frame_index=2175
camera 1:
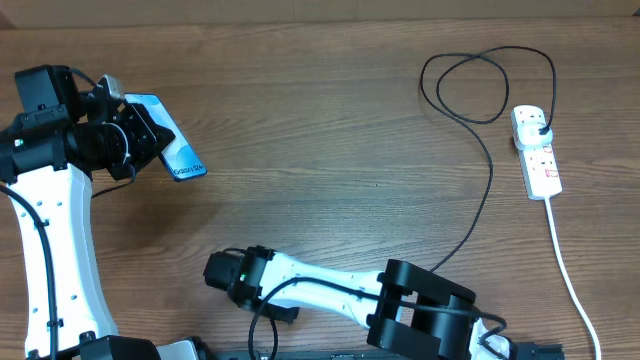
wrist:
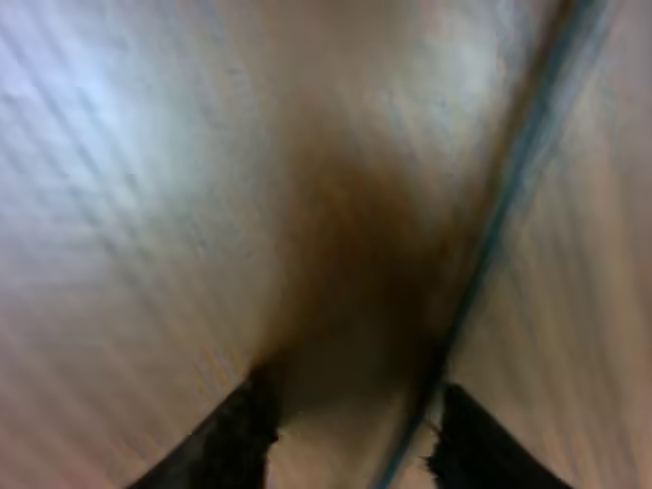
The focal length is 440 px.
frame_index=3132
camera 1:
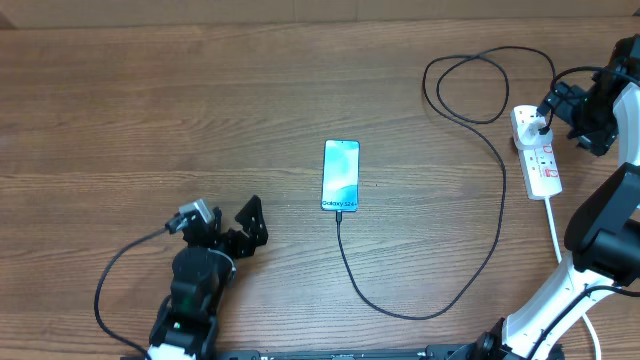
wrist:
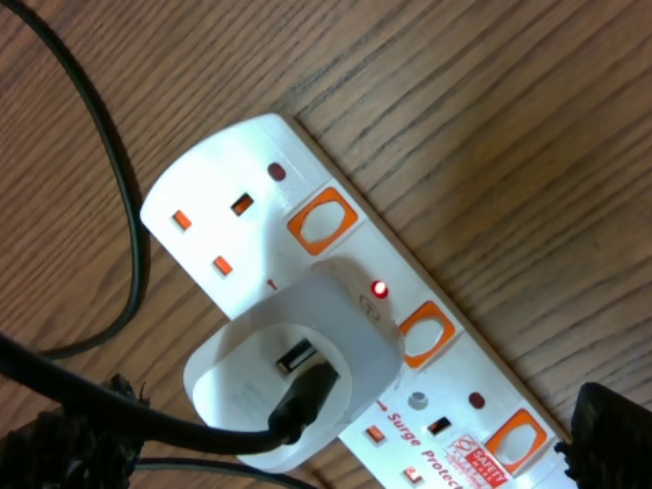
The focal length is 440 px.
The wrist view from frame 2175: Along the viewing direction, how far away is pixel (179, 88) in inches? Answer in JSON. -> {"estimate_in": 2.6}
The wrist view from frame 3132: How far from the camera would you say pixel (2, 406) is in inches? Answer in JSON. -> {"estimate_in": 9.5}
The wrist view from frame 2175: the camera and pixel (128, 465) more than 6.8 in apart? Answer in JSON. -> {"estimate": false}
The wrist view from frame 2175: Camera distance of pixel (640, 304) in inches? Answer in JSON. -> {"estimate_in": 3.2}
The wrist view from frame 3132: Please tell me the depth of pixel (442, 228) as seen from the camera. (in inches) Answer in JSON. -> {"estimate_in": 6.7}
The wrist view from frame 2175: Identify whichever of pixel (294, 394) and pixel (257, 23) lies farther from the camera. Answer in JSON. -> {"estimate": "pixel (294, 394)"}
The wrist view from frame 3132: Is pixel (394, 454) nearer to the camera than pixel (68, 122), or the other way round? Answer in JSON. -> {"estimate": "pixel (394, 454)"}
